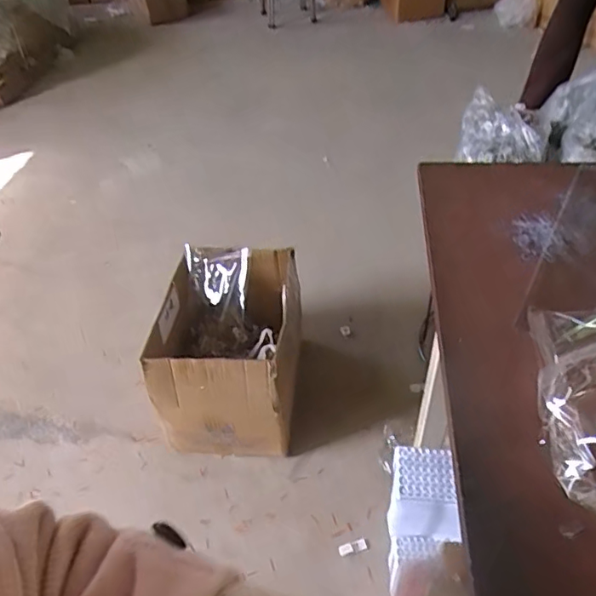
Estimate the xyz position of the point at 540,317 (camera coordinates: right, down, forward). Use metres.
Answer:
(0.239, 0.019, 0.538)

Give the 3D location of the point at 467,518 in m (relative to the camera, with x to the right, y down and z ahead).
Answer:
(0.125, 0.162, 0.403)

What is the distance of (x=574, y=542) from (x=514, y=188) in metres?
0.440

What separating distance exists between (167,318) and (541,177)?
2.687 feet

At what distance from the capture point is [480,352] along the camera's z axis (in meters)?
0.503

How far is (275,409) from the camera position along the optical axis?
1123 mm

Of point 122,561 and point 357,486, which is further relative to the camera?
point 357,486

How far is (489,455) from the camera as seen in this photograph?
429 mm

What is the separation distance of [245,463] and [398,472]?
0.449 m

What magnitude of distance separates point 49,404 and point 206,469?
468 mm

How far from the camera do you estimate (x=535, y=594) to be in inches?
14.41

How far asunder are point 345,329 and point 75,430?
2.404 feet

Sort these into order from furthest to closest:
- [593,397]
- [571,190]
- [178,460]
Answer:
1. [178,460]
2. [571,190]
3. [593,397]

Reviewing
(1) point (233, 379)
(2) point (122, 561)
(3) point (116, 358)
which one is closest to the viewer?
(2) point (122, 561)

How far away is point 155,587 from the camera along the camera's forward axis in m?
0.304

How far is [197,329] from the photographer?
4.293 feet

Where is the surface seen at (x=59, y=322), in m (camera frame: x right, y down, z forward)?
(-0.705, 0.072, 1.611)

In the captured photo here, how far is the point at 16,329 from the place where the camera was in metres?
1.507

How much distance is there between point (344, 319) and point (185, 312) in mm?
489

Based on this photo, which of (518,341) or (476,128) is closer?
(518,341)

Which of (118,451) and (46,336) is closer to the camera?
(118,451)

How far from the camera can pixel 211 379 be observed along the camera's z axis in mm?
1090

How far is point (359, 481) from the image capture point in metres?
1.182
